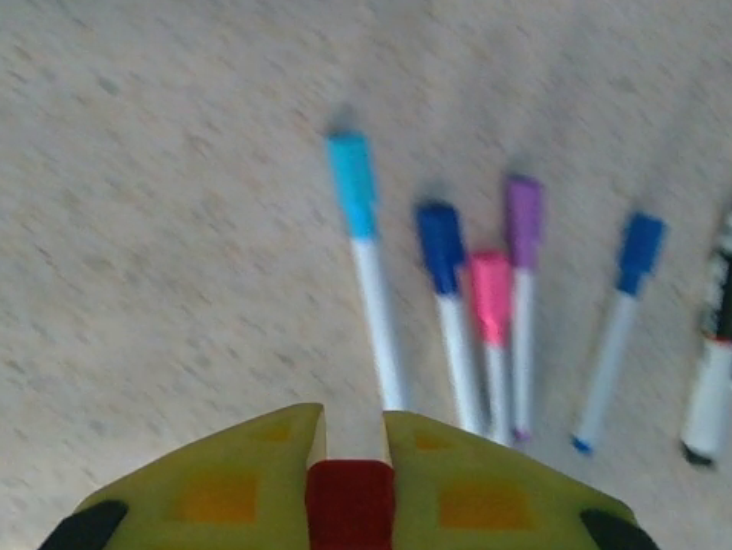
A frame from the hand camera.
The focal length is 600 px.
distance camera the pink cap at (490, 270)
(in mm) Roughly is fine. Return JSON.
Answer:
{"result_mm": 222}
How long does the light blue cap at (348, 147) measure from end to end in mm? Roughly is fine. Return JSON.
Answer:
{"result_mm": 35}
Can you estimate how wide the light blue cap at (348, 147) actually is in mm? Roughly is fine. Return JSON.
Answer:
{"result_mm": 13}
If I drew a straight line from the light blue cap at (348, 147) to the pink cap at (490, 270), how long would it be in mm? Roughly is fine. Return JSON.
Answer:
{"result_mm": 75}
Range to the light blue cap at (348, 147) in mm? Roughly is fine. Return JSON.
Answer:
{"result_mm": 189}
